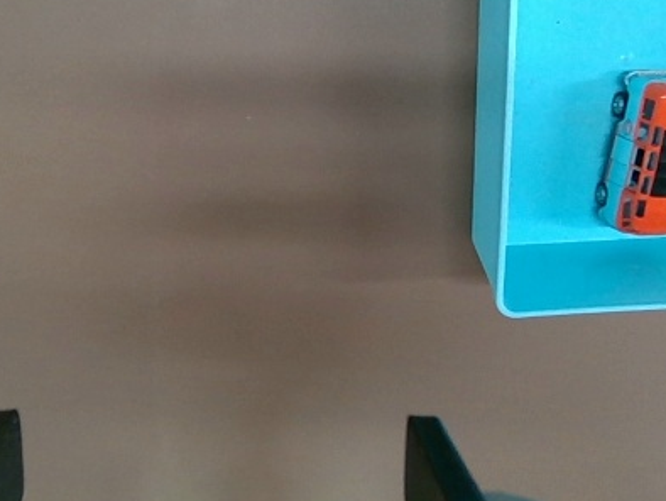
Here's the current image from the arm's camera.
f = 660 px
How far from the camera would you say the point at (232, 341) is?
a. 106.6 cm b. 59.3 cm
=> b. 59.3 cm
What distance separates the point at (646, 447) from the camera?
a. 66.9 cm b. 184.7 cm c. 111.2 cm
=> a. 66.9 cm
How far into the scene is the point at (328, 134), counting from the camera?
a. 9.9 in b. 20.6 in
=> b. 20.6 in
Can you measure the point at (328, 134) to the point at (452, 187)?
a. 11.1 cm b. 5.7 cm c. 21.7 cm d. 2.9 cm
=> a. 11.1 cm
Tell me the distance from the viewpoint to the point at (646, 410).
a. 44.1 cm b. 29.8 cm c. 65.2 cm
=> c. 65.2 cm
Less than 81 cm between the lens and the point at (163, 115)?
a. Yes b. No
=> a. Yes
